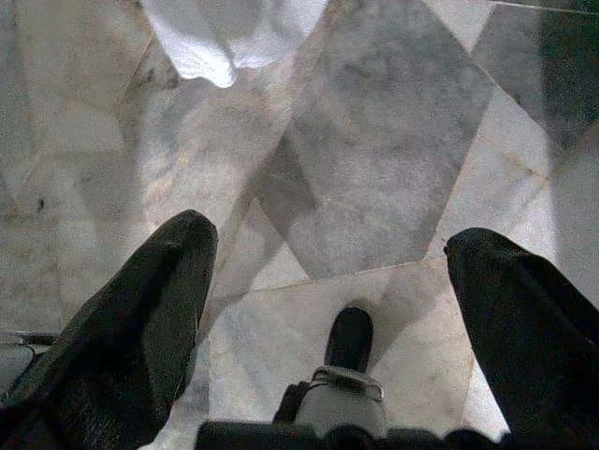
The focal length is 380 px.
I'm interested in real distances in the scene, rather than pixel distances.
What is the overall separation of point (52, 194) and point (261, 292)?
0.486 m

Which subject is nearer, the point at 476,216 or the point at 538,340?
the point at 538,340

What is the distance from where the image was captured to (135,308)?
2.44 inches

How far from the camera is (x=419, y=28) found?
0.642 m

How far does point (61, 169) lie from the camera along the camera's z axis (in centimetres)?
77.5

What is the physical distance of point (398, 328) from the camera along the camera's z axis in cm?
60.4

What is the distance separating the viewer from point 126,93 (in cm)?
75.6

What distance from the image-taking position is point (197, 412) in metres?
0.655

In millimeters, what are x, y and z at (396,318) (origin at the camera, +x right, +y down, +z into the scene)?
(155, 157, 607)

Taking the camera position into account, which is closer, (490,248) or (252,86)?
(490,248)

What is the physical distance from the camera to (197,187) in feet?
2.289

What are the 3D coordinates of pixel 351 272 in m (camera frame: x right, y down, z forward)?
(0.086, 0.086, 0.630)

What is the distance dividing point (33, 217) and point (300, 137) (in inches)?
22.73

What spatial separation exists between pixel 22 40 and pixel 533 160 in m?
1.070

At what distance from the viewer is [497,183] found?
59.7 centimetres

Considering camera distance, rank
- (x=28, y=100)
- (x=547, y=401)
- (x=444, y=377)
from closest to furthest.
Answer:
(x=547, y=401)
(x=444, y=377)
(x=28, y=100)

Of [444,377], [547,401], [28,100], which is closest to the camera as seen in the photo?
[547,401]

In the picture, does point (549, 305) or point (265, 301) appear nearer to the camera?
point (549, 305)

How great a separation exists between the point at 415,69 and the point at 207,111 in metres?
0.377

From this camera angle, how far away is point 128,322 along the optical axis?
0.197ft

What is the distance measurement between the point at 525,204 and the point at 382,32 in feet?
1.217

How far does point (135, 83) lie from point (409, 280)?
640 millimetres

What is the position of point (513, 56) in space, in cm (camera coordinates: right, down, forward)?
(34.3, -26.2, 60.7)
